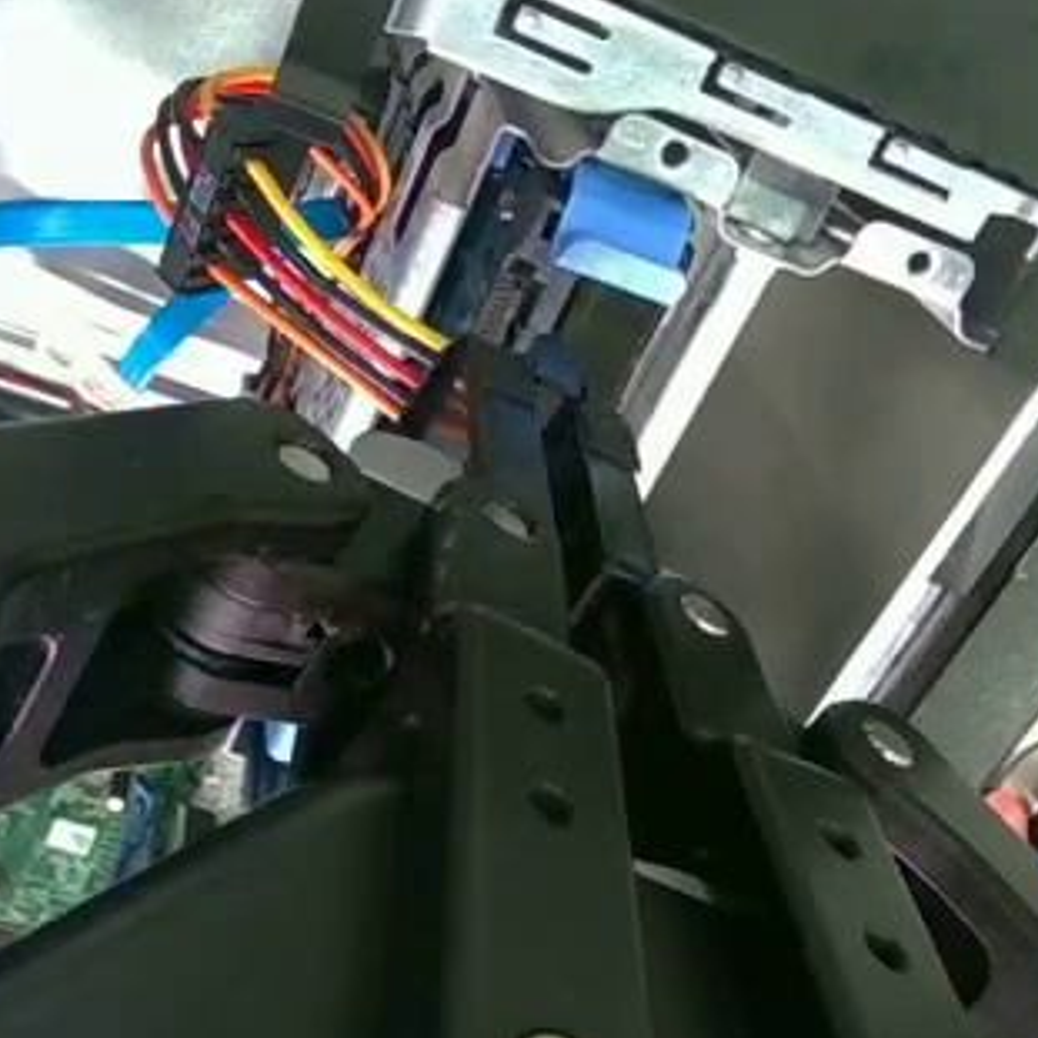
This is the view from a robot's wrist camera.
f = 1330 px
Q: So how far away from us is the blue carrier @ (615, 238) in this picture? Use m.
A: 0.17m
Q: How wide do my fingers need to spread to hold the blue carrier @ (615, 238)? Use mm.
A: 16mm
